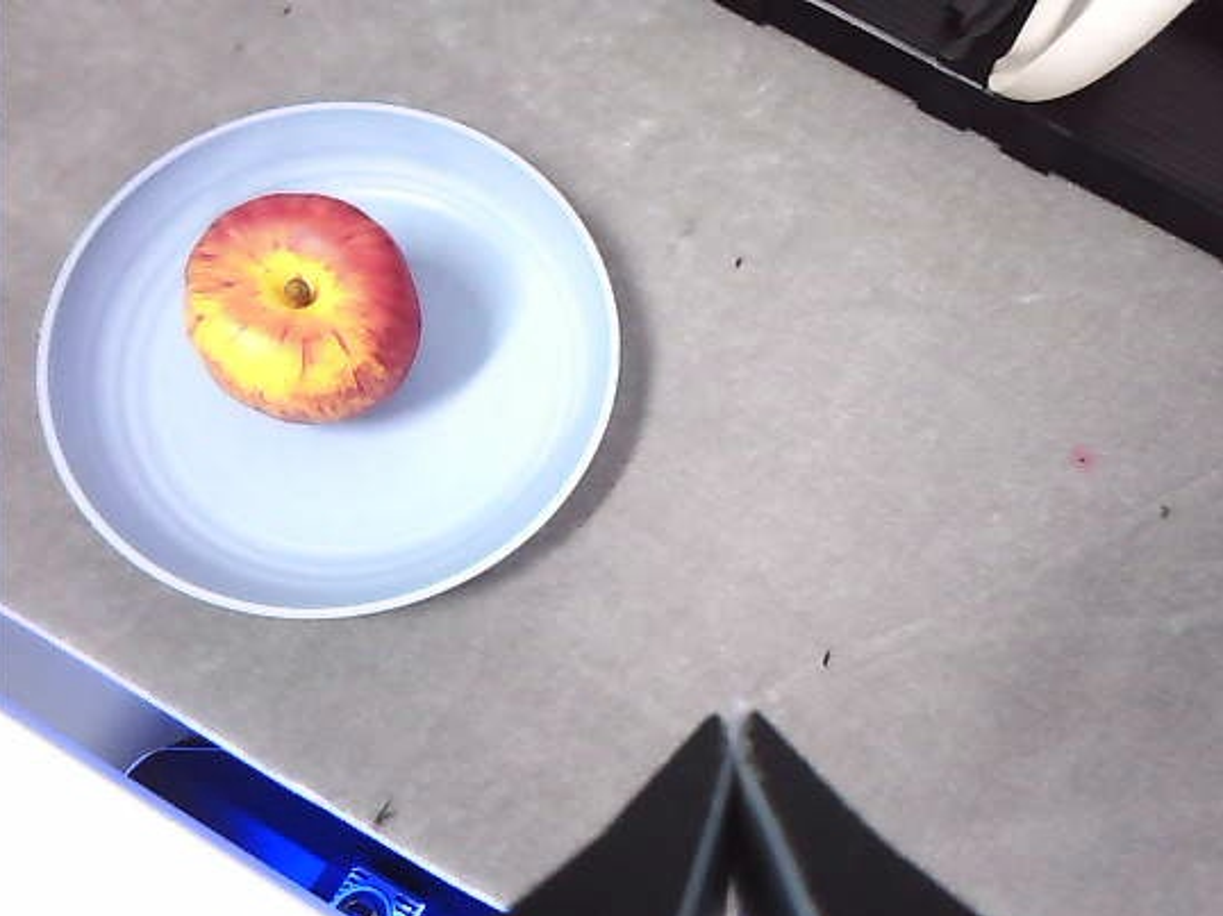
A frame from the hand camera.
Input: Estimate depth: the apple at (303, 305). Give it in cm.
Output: 31.0 cm
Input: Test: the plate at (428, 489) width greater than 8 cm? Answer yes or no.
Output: Yes
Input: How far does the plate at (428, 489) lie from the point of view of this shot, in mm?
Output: 369 mm
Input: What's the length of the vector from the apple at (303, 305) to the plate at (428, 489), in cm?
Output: 8.1 cm
